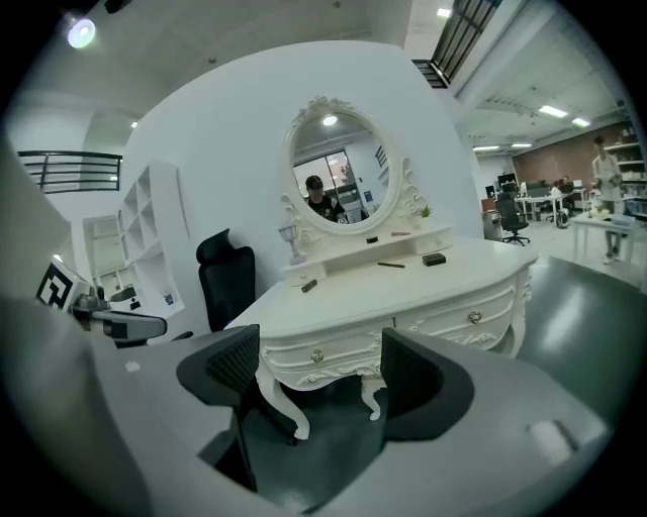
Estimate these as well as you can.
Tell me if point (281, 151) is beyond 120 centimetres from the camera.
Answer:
No
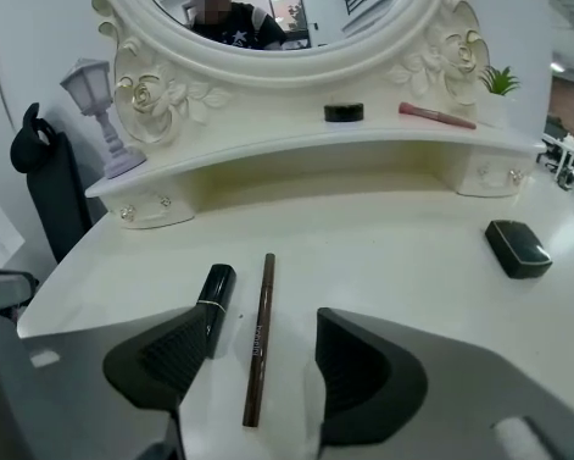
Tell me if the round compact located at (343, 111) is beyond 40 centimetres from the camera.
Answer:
No
